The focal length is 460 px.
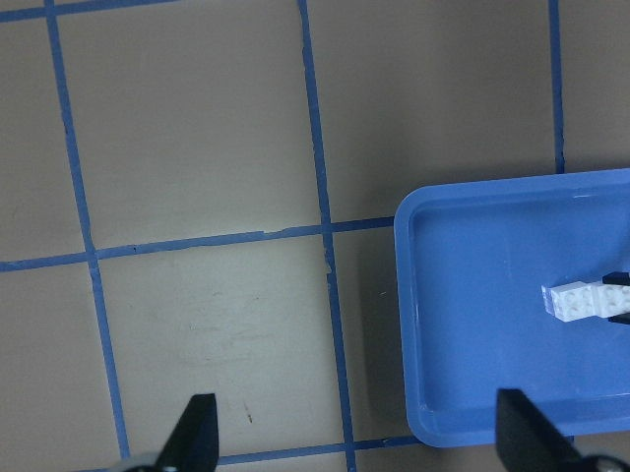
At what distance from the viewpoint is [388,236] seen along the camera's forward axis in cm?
46.6

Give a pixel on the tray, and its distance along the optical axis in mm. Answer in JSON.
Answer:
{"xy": [463, 324], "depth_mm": 477}

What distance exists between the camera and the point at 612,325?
0.479 meters

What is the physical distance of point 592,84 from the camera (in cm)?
45.0

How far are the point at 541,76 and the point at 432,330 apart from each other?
0.277 m

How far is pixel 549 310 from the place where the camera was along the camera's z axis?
47.5 centimetres

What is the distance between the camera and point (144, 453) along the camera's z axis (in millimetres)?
492

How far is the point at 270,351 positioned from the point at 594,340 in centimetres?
34.2

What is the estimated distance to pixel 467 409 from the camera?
0.487 metres

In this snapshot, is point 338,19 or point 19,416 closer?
point 338,19

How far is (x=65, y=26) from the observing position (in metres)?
0.439

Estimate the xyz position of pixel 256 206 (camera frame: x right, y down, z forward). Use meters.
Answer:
(-0.062, -0.031, 0.461)

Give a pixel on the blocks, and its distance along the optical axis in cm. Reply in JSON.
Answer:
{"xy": [582, 300], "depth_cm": 45.5}

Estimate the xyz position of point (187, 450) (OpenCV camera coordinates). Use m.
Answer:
(-0.033, 0.054, 0.114)

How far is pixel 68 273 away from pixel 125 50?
231 mm

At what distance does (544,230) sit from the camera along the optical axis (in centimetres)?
46.6

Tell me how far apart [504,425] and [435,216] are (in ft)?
1.113

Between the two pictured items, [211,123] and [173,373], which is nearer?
[211,123]
